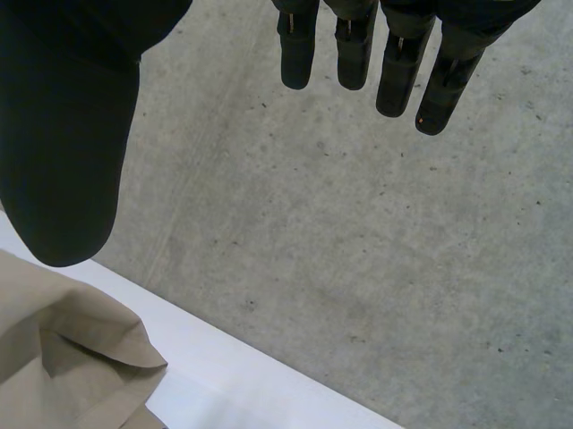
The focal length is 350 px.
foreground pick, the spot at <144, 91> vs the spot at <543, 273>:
The spot at <543, 273>
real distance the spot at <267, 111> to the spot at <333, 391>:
21 in
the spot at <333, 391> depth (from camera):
26 in
